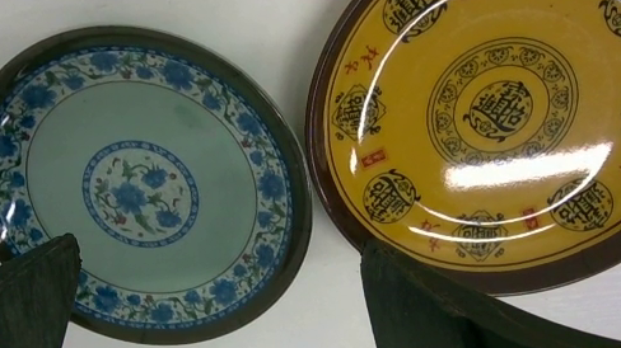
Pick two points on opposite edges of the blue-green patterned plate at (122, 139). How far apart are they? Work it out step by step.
Actual size ≈ 14.8 cm
Edges: (2, 70), (280, 294)
Size in pixels = √((280 − 2)² + (294 − 70)²) = 357 px
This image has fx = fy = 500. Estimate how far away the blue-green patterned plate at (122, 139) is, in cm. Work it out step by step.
Depth = focal length × actual size / size in pixels = 500 × 14.8 / 357 = 20.7 cm
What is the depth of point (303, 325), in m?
0.255
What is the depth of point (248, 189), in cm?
21.6
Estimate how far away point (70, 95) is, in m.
0.205
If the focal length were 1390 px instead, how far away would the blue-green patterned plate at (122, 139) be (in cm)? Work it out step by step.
Depth = focal length × actual size / size in pixels = 1390 × 14.8 / 357 = 57.6 cm
